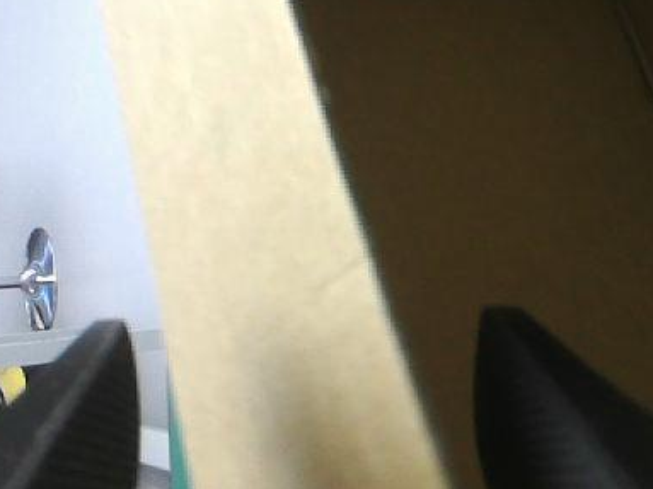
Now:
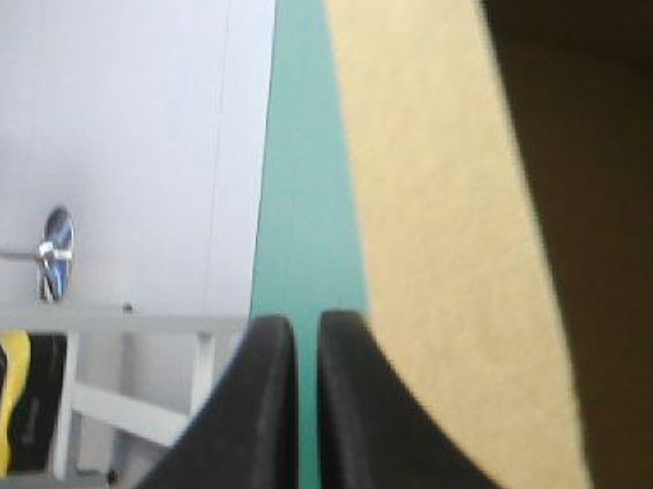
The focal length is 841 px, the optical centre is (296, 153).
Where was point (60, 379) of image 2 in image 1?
hidden
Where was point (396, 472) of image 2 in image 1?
on the gripper
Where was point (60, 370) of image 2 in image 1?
hidden
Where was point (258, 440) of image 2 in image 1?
on the gripper
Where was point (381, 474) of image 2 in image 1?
on the gripper
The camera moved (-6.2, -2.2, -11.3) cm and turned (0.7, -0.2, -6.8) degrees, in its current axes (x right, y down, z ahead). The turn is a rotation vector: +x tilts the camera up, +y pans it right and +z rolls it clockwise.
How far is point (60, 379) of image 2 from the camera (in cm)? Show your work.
In image 1: hidden, so can't triangulate
Depth ≈ 290.1 cm
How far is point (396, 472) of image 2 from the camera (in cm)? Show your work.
In image 1: it moves with the camera, so can't triangulate
Depth ≈ 7.7 cm
